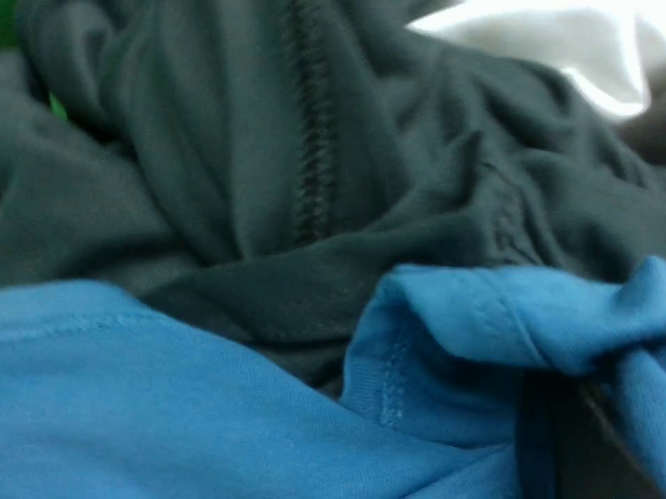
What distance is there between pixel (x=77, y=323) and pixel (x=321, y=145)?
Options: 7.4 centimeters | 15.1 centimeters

7.4 centimeters

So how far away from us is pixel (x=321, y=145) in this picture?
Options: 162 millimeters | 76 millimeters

162 millimeters

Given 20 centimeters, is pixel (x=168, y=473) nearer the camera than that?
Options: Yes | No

Yes

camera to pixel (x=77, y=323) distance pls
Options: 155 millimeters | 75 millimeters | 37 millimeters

155 millimeters

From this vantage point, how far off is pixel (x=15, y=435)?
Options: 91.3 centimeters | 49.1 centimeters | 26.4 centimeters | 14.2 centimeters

14.2 centimeters

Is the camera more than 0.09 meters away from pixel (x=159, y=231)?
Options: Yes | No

Yes

